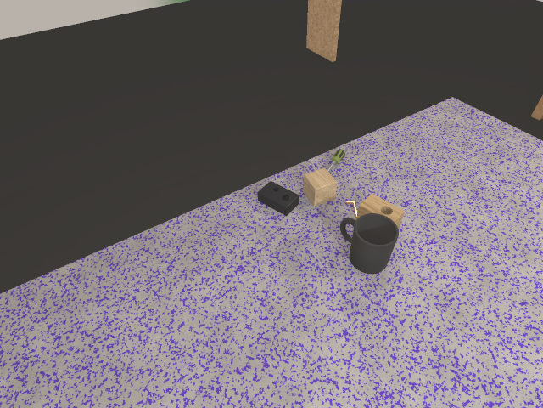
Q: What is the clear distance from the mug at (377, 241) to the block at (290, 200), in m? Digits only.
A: 0.113
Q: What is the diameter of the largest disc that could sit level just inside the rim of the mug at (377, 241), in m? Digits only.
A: 0.063
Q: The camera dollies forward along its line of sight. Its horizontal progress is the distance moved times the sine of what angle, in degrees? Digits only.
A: 44
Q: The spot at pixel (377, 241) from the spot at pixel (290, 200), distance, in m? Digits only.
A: 0.182
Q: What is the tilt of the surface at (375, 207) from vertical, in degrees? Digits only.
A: 89
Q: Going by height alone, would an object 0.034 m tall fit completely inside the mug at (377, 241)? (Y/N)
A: Y.
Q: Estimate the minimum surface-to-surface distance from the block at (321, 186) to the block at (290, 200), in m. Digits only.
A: 0.023
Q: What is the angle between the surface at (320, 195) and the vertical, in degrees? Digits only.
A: 0
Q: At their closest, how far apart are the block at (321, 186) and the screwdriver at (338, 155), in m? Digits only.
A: 0.018
